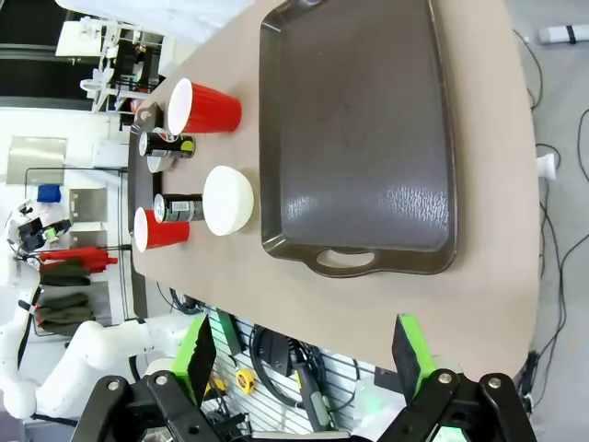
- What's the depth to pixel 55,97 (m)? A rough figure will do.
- 3.04 m
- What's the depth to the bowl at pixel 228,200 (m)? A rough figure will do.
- 0.50 m
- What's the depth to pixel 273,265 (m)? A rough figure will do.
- 0.51 m
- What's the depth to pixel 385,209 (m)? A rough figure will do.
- 0.36 m
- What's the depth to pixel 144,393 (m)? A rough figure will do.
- 0.09 m
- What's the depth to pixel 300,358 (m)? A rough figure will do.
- 0.65 m
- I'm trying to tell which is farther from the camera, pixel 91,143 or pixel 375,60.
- pixel 91,143
